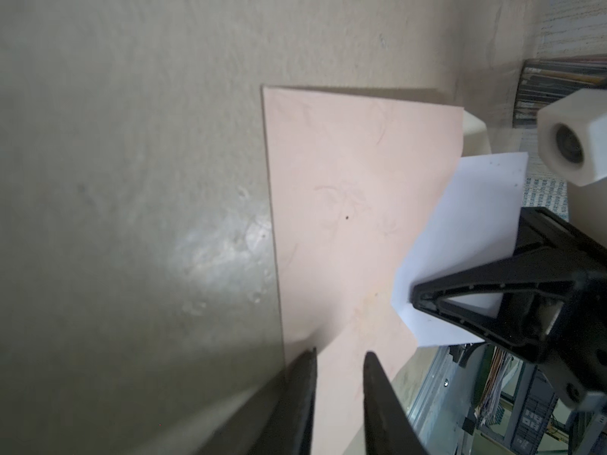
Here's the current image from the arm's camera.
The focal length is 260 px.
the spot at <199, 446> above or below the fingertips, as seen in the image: Below
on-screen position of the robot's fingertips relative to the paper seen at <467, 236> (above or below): Below
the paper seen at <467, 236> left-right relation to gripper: Right
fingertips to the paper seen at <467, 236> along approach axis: 6 cm
